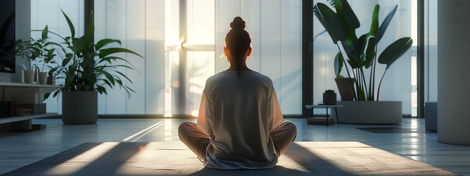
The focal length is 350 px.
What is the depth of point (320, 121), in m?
4.22
